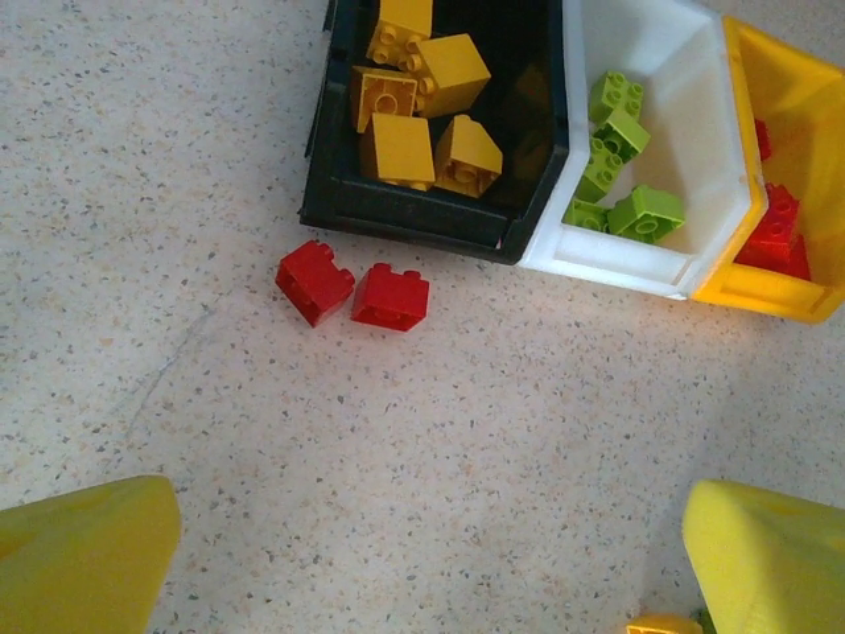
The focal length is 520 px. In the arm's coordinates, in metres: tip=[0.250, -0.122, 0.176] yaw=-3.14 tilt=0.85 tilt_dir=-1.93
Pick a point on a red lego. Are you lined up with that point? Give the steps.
Red lego: at (309, 278)
Where the gripper would land, going straight down: (299, 488)
Gap right in the picture ≈ -0.007 m
Gap up in the picture ≈ 0.094 m
Picture right, in the arm's axes = (cos(yaw), sin(yaw)) = (cos(-3.14), sin(-3.14)) = (-1.000, -0.002)
Picture up, in the arm's axes = (-sin(yaw), cos(yaw)) = (0.002, -1.000)
Move = gap right × picture right + gap up × picture up = -0.007 × (-1.000, -0.002) + 0.094 × (0.002, -1.000) = (0.007, -0.094) m
Target = tip + move = (0.250, -0.122) + (0.007, -0.094) = (0.257, -0.216) m
Length of the move = √(0.007² + (-0.094)²) = 0.094 m
Lined up (within 0.02 m)? 0.094 ≥ 0.02, so no
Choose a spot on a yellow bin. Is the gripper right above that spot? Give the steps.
Yellow bin: at (787, 89)
Where the gripper would land, going straight down: (299, 488)
Gap right in the picture ≈ 0.321 m
Gap up in the picture ≈ 0.279 m
Picture right, in the arm's axes = (cos(yaw), sin(yaw)) = (cos(-3.14), sin(-3.14)) = (-1.000, -0.002)
Picture up, in the arm's axes = (-sin(yaw), cos(yaw)) = (0.002, -1.000)
Move = gap right × picture right + gap up × picture up = 0.321 × (-1.000, -0.002) + 0.279 × (0.002, -1.000) = (-0.320, -0.280) m
Target = tip + move = (0.250, -0.122) + (-0.320, -0.280) = (-0.070, -0.402) m
Length of the move = √((-0.320)² + (-0.280)²) = 0.425 m
Lined up (within 0.02 m)? 0.425 ≥ 0.02, so no
